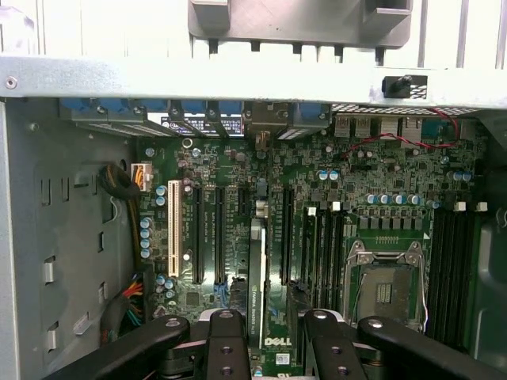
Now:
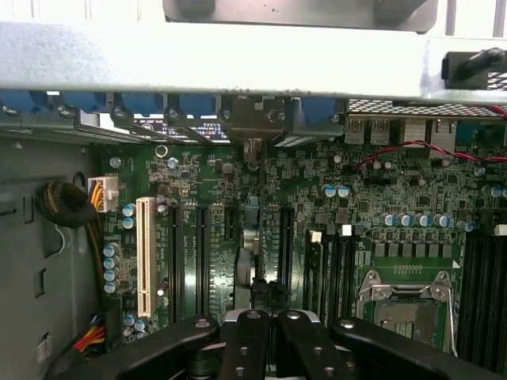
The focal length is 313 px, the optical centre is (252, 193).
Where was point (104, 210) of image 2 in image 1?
[144, 189]
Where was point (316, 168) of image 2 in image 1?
[312, 157]
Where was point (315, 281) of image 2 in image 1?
[311, 247]
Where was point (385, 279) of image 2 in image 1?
[368, 248]
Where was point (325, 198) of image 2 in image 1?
[319, 181]
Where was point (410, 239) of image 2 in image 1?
[389, 215]
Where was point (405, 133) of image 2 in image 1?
[381, 128]
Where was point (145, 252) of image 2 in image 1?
[174, 224]
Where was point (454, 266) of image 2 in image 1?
[424, 237]
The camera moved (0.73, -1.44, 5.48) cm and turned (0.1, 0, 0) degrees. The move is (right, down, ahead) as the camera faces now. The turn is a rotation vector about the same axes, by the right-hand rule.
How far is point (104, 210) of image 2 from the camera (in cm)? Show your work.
Same point in image 1: (144, 189)
Lens distortion: small
Corrected for the turn = (144, 189) rotated by (-0.1, 0, 0) degrees = (144, 190)
Parallax in x = 144 - 104 = 40 px
Pixels from centre = 144 - 252 = -108 px
Depth = (focal length · move right - pixels from centre · move ahead) / parallax = (313 · 0.73 - (-108) · 5.48) / 40 = (228.49 - (-591.84)) / 40 = 820.33 / 40 = 20.5 cm
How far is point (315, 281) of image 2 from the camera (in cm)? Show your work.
Same point in image 1: (311, 247)
Lens distortion: small
Corrected for the turn = (311, 247) rotated by (-0.1, 0, 0) degrees = (311, 248)
Parallax in y = 248 - 281 = -33 px
Pixels from centre = 248 - 193 = 55 px
Depth = (focal length · move down - pixels from centre · move ahead) / parallax = (313 · (-1.44) - 55 · 5.48) / (-33) = (-450.72 - 301.4) / (-33) = -752.12 / (-33) = 22.8 cm
